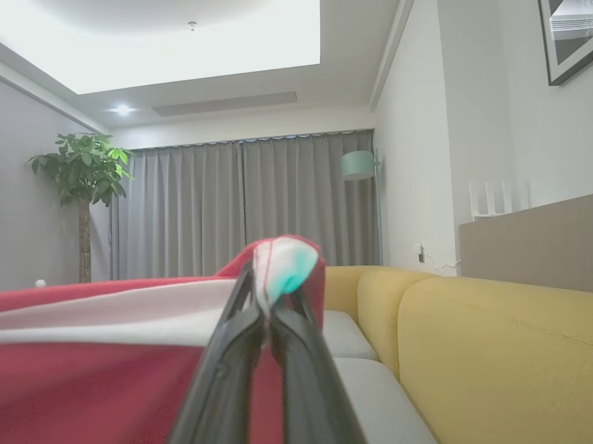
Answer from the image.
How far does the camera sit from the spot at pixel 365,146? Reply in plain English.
The z-distance from the camera to the spot at pixel 365,146 is 3.61 meters.
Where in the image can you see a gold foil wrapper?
I'd need a view that shows the gold foil wrapper, and this one doesn't.
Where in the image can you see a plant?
83,173
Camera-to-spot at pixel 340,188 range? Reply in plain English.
The range from the camera to the spot at pixel 340,188 is 3.57 meters.
